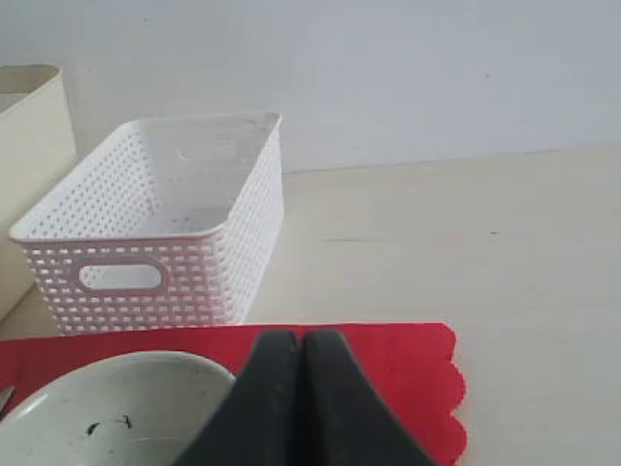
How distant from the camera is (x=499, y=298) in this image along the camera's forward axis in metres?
0.500

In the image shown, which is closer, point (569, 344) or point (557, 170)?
point (569, 344)

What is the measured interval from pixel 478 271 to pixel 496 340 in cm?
7.7

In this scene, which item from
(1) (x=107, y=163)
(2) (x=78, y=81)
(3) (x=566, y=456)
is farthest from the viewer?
(2) (x=78, y=81)

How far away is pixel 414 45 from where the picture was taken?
65.1 centimetres

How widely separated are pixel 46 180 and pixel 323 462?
546 millimetres

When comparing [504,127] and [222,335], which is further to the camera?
[504,127]

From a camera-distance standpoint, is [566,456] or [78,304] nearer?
[566,456]

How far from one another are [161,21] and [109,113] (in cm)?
11.2

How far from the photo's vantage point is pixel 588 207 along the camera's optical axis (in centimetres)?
59.6

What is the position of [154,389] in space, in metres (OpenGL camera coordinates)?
(-0.087, -0.086, -0.414)

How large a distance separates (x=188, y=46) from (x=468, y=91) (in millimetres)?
262

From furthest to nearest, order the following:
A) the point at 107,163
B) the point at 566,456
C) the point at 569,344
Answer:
the point at 107,163 → the point at 569,344 → the point at 566,456

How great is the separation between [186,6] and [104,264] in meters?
0.290

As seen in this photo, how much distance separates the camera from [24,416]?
376 millimetres

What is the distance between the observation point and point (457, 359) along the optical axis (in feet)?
1.478

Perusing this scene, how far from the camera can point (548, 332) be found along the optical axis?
1.525ft

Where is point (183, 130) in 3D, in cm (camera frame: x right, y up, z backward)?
(-11.1, 9.0, -63.5)

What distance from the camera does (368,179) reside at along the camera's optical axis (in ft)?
2.238

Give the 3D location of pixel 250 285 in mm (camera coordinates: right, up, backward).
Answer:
(-42, -37, -520)

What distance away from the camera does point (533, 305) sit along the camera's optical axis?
490 millimetres

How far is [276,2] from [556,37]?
0.812 feet

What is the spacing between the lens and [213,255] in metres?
0.449
